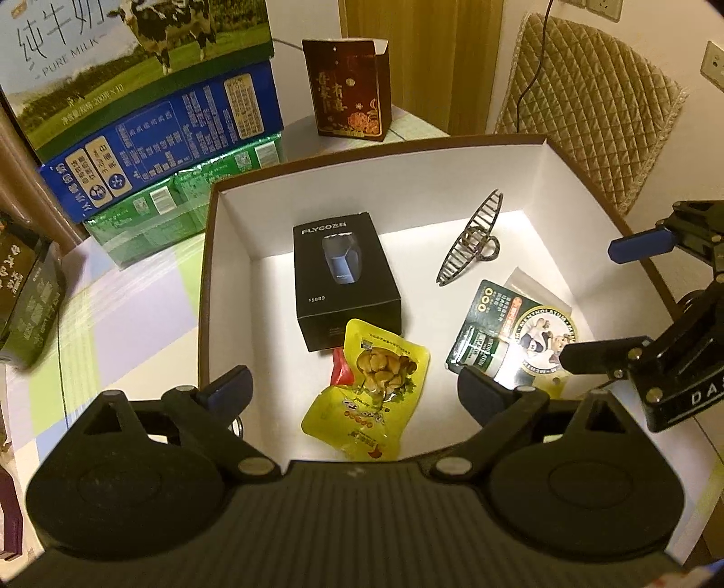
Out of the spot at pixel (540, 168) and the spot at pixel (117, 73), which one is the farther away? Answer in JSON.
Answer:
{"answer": "spot at pixel (540, 168)"}
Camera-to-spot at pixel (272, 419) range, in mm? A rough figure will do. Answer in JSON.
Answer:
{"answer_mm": 266}
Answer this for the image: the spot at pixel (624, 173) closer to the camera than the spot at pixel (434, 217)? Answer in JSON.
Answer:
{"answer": false}
